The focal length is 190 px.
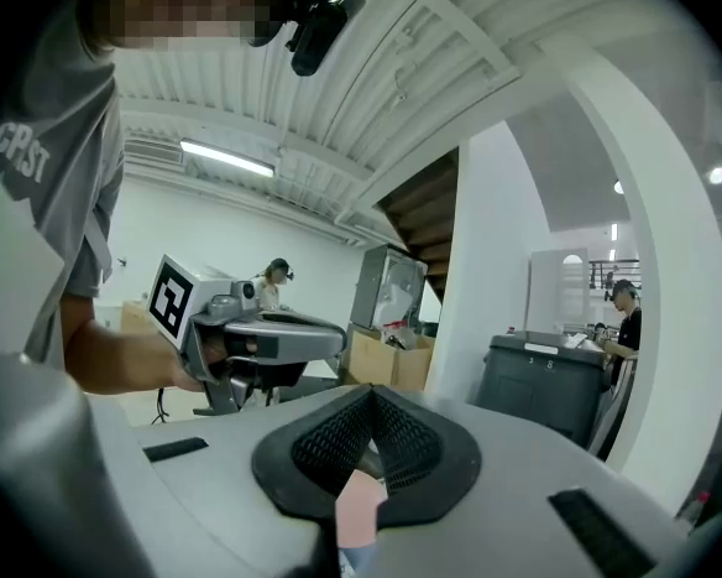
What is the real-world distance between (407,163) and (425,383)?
1737 millimetres

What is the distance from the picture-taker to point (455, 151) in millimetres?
1360

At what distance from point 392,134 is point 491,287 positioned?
158.3 centimetres

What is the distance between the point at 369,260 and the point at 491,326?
53.77 inches

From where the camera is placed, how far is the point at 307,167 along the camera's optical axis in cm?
217.9

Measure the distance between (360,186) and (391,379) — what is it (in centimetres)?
212.2

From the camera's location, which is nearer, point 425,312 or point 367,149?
point 367,149

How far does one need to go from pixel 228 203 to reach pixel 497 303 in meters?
3.97

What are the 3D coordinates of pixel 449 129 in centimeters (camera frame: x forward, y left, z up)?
(99.4, -60.3, 113.1)

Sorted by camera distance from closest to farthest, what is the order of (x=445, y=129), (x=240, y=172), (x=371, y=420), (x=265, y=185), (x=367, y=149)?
1. (x=371, y=420)
2. (x=445, y=129)
3. (x=367, y=149)
4. (x=240, y=172)
5. (x=265, y=185)

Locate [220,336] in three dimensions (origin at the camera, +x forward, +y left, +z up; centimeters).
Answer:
(13.4, 11.8, -3.9)

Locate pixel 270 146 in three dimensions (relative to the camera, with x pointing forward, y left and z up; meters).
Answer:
(1.469, 0.895, 1.373)

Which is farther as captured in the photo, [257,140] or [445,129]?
[257,140]

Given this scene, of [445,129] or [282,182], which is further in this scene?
[282,182]

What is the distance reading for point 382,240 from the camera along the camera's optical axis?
3251 millimetres

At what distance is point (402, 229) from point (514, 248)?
1546mm

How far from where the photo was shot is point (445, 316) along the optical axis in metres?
0.93

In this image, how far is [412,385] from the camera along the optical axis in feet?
2.89

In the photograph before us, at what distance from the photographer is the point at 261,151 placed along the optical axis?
193.4 centimetres

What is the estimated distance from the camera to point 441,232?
2.05m

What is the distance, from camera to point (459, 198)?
40.77 inches

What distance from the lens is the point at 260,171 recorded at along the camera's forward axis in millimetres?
1759

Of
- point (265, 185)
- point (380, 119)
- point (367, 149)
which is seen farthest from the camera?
point (265, 185)
